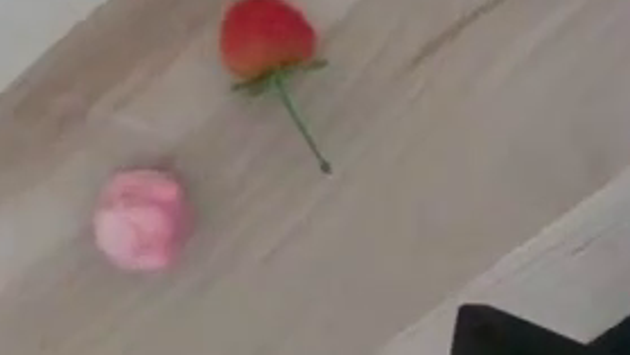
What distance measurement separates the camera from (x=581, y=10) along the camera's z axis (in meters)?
0.234

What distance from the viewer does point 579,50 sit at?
236mm

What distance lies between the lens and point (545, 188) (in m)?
0.244

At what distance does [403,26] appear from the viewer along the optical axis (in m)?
0.224

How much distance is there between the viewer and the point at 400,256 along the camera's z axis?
0.786ft

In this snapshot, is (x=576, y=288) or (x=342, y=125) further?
(x=576, y=288)

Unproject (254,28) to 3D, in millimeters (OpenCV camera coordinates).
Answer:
(-17, -40, 202)

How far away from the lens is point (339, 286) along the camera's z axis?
238 mm

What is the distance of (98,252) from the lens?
0.721 ft

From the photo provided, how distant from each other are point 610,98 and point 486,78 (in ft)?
0.127

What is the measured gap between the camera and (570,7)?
233 millimetres

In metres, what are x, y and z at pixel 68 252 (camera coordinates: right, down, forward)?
(-0.076, 0.023, 0.218)

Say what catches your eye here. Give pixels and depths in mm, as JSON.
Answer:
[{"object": "strawberry", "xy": [269, 37], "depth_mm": 202}]

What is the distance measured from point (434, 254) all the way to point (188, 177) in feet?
0.268

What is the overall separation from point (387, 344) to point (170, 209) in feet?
0.291

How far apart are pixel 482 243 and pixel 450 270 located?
1.3 centimetres

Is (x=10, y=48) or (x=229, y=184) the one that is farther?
(x=229, y=184)

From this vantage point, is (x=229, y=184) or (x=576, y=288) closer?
(x=229, y=184)
